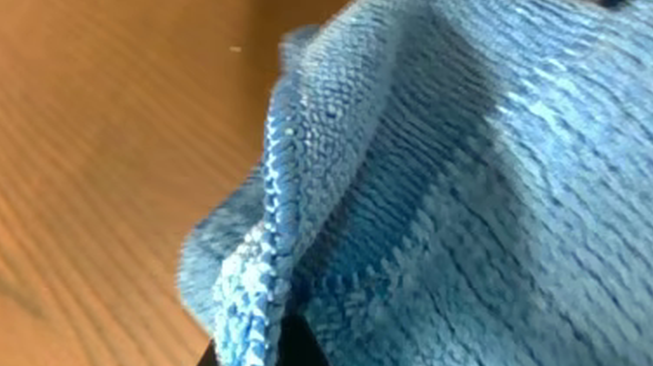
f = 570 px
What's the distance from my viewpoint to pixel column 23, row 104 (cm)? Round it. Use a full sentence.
Pixel column 23, row 104 appears at a camera distance of 24cm.
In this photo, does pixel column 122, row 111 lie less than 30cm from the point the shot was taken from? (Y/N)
Y.
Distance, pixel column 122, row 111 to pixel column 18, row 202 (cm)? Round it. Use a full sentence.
Measured point to point, pixel column 122, row 111 and pixel column 18, row 202 are 7cm apart.
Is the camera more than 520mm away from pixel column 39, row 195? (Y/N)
N.
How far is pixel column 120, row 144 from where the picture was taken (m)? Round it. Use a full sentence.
The distance between the lens and pixel column 120, row 144 is 0.21m.
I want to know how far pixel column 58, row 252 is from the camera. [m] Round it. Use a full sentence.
The distance between the lens and pixel column 58, row 252 is 0.22m.
